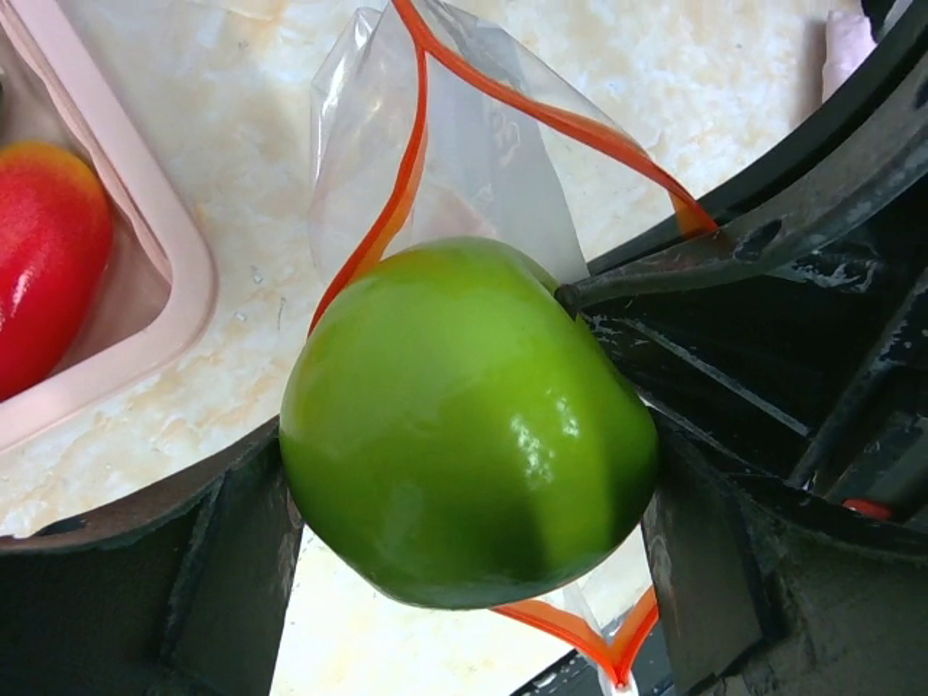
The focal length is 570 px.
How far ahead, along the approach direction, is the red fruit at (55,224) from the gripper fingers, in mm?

About 111 mm.

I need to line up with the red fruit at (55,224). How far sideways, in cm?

17.9 cm left, approximately.

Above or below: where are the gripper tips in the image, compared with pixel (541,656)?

In the image, the gripper tips are above pixel (541,656).

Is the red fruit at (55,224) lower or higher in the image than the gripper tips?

The red fruit at (55,224) is higher in the image.

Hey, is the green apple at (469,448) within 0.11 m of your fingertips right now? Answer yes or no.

yes

